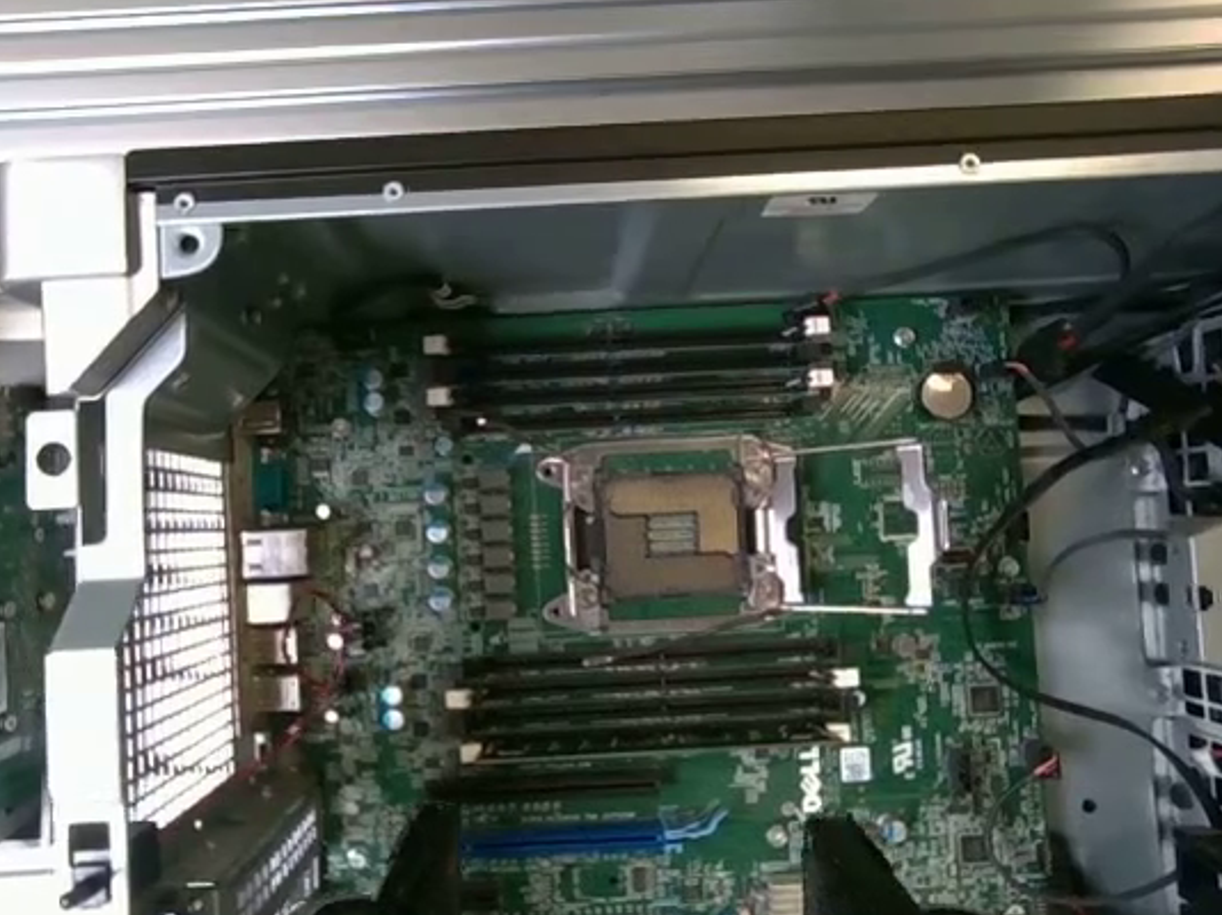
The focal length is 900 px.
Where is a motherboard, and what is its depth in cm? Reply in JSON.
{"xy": [602, 582], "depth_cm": 35.3}
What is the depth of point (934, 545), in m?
0.30
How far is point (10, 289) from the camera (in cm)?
21.9
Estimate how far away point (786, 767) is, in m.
0.35
